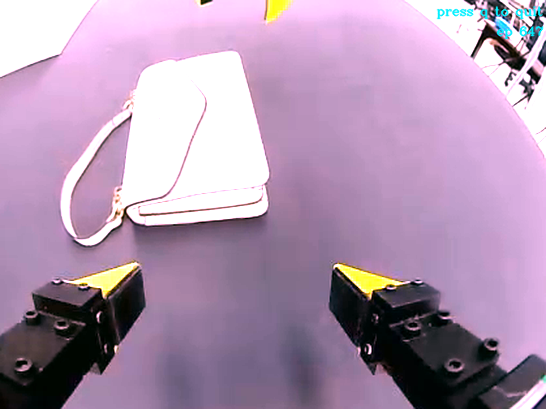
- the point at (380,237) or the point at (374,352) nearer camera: The point at (374,352)
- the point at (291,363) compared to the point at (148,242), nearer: The point at (291,363)
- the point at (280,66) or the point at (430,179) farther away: The point at (280,66)
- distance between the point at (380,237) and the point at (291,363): 6.2 inches
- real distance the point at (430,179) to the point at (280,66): 11.0 inches
